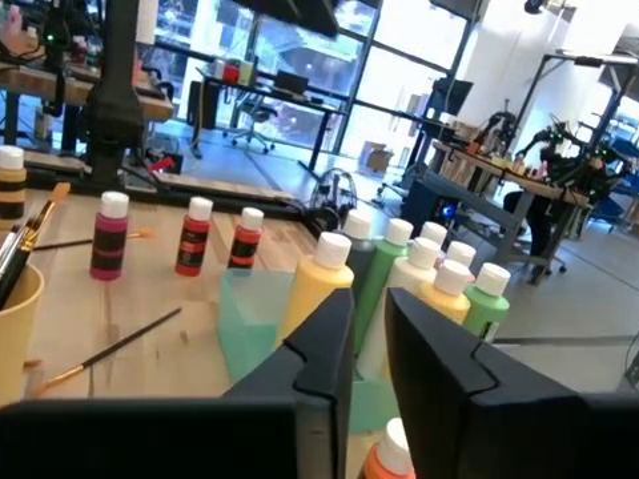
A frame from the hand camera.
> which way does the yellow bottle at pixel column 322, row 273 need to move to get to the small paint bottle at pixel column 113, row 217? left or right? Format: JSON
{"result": "left"}
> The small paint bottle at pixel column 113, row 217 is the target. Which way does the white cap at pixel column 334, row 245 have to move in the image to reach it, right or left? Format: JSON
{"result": "left"}
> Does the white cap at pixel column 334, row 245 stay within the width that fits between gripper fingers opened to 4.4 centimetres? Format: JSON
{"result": true}
